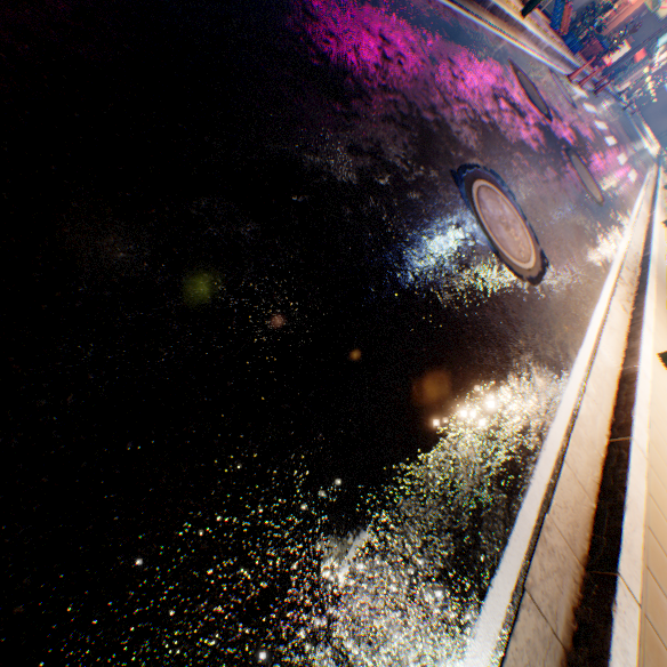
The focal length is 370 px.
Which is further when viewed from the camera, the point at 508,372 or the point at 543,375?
the point at 543,375

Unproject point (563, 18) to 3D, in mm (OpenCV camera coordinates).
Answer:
(9160, -12524, 15118)

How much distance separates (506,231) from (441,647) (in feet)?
11.6

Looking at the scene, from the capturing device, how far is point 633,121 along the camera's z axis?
3779cm

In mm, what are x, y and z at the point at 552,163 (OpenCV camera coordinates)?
(3723, -2883, 6410)

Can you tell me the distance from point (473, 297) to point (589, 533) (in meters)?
1.75

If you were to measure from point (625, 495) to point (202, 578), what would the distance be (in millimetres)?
2877

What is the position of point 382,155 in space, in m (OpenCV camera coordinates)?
(0.36, -1.33, 2.79)

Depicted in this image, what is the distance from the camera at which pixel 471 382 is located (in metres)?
2.34

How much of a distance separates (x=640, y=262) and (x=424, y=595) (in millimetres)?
8818

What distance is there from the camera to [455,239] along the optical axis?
9.83 ft

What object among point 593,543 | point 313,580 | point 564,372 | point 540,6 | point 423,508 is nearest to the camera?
point 313,580

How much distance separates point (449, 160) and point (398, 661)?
3755 millimetres

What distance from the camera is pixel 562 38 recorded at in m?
16.1

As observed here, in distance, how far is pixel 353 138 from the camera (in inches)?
103

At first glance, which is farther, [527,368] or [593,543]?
[527,368]

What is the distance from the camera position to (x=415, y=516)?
5.41 feet

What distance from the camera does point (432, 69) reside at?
14.3 ft

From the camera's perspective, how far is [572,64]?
49.9 feet

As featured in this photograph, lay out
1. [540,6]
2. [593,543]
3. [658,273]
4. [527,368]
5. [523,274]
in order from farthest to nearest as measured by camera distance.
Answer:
[540,6] → [658,273] → [523,274] → [527,368] → [593,543]

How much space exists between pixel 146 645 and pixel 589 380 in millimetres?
3962

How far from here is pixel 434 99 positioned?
4002 millimetres

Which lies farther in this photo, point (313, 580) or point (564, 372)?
point (564, 372)
